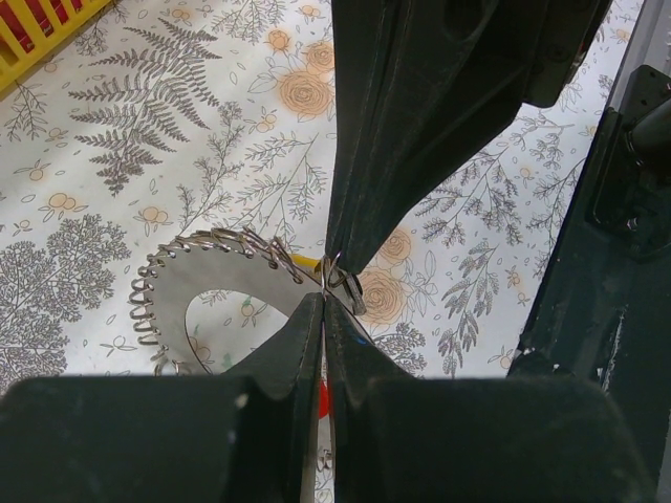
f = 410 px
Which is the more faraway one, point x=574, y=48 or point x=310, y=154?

Point x=310, y=154, by depth.

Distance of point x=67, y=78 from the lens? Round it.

Estimated at 0.30m.

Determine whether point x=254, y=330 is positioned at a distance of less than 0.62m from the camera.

yep

